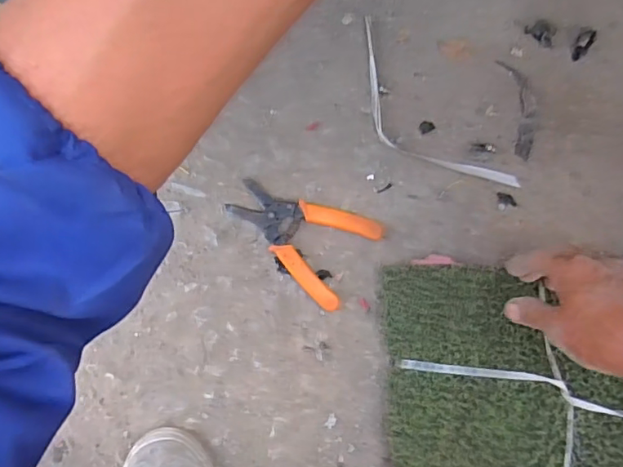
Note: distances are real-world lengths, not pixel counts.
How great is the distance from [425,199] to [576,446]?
0.912 feet

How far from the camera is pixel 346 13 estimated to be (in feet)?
1.944

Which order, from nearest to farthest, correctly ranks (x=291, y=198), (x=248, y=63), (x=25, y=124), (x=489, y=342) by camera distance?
(x=25, y=124) → (x=248, y=63) → (x=489, y=342) → (x=291, y=198)

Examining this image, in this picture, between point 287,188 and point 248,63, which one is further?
point 287,188

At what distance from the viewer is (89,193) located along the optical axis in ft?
0.551

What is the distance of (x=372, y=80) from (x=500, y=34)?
0.154 m

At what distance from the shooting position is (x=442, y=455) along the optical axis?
50.4cm

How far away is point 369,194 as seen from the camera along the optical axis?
578 mm

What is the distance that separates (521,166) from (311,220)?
0.234m

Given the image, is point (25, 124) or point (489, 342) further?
point (489, 342)

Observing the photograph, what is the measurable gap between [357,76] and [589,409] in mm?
407

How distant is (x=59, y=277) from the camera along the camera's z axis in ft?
0.596

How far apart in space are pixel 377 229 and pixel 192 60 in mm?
407

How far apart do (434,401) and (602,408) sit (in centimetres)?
16.2

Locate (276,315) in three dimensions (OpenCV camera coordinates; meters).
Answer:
(-0.037, 0.085, 0.558)

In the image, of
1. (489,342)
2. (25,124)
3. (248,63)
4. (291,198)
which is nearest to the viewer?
(25,124)

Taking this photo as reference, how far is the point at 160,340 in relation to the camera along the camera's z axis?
1.843ft

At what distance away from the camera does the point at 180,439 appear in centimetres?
51.5

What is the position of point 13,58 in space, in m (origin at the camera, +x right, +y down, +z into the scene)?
(-0.089, -0.052, 0.159)

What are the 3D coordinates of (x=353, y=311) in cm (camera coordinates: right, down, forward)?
(4.4, 8.1, 56.0)

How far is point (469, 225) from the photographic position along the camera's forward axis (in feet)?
1.893

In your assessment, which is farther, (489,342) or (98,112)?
(489,342)

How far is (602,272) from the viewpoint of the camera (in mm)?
410
